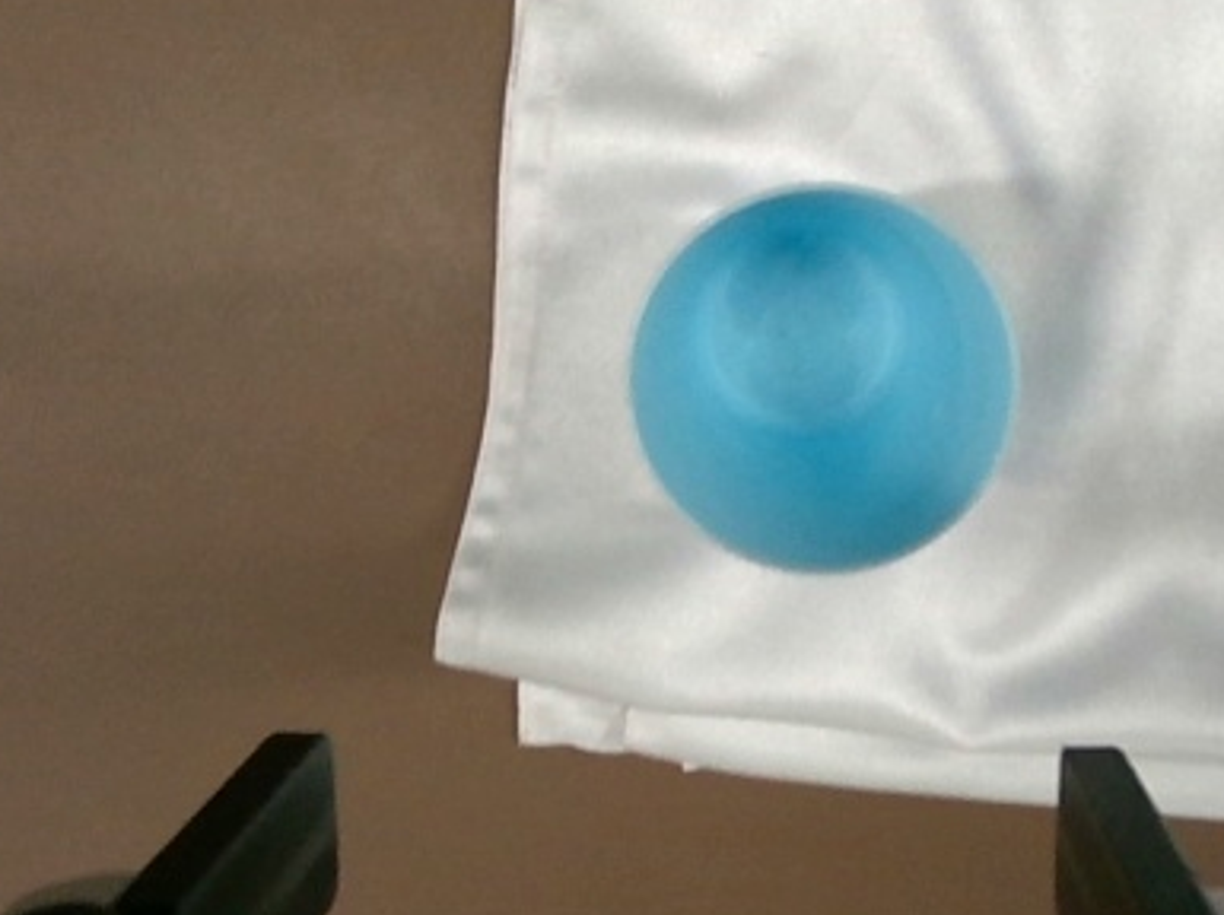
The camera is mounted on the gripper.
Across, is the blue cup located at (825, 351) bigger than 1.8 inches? yes
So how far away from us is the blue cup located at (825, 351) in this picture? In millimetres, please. 232
